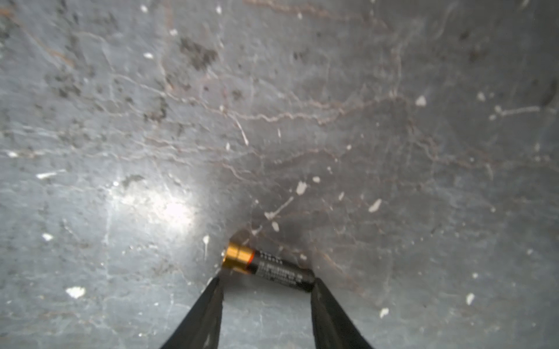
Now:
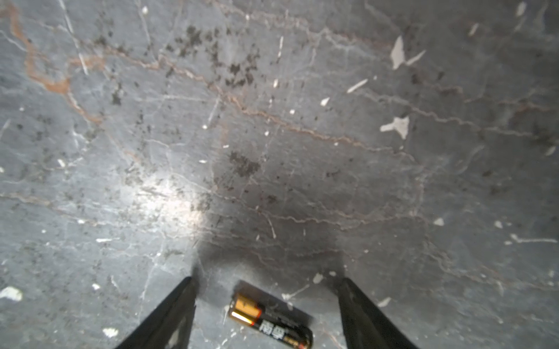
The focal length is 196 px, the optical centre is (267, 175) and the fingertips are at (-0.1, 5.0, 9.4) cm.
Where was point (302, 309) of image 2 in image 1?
[289, 227]
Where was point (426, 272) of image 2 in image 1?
[414, 163]
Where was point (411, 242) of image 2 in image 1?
[395, 129]
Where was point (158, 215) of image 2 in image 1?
[107, 132]
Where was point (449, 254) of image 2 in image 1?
[435, 139]
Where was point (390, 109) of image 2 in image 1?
out of view
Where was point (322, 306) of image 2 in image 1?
[310, 220]
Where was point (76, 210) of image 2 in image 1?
[4, 140]
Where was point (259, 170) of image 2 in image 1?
[217, 59]
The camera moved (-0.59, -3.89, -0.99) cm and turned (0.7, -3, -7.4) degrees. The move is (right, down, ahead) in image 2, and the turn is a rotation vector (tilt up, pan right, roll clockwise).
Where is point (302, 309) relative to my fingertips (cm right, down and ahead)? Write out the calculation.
Match in image 1: (289, 227)
Lens distortion: small
With the camera's turn undone = (289, 227) rotated by (-0.7, 3, 7.4) degrees = (292, 233)
Disparity in y = 233 - 309 = -76 px
Pixels from centre = 233 - 175 = 58 px
Depth = (focal length · move down - pixels from centre · move ahead) / disparity = (196 · (-3.89) - 58 · (-0.99)) / (-76) = (-762.44 - (-57.42)) / (-76) = -705.02 / (-76) = 9.3 cm
Right of the camera ≈ 1.7 cm
Down from the camera ≈ 6.0 cm
Offset = (right, down, depth) - fingertips = (1.7, 6.0, 9.3) - (-0.1, 5.0, 9.4) = (1.8, 1.0, -0.1) cm
Between the fingers? yes
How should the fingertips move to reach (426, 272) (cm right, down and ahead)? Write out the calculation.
Match in image 1: (414, 163)
Lens distortion: small
With the camera's turn undone = (414, 163) rotated by (-0.7, 3, 7.4) degrees = (431, 185)
Disparity in y = 185 - 272 = -87 px
Pixels from centre = 185 - 175 = 10 px
Depth = (focal length · move down - pixels from centre · move ahead) / disparity = (196 · (-3.89) - 10 · (-0.99)) / (-87) = (-762.44 - (-9.9)) / (-87) = -752.54 / (-87) = 8.6 cm
Right of the camera ≈ 7.1 cm
Down from the camera ≈ 4.0 cm
Offset = (right, down, depth) - fingertips = (7.1, 4.0, 8.6) - (-0.1, 5.0, 9.4) = (7.2, -1.0, -0.8) cm
Between the fingers? no
